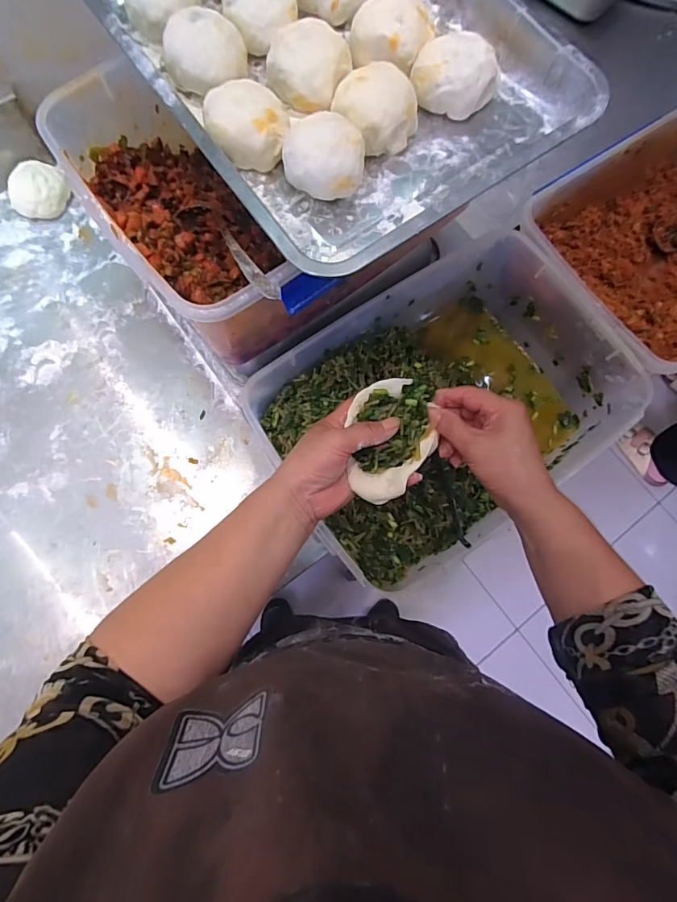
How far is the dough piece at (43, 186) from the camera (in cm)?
62.6
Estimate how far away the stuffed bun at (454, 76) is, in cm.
42.4
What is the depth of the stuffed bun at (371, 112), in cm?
40.5
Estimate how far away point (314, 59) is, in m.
0.40
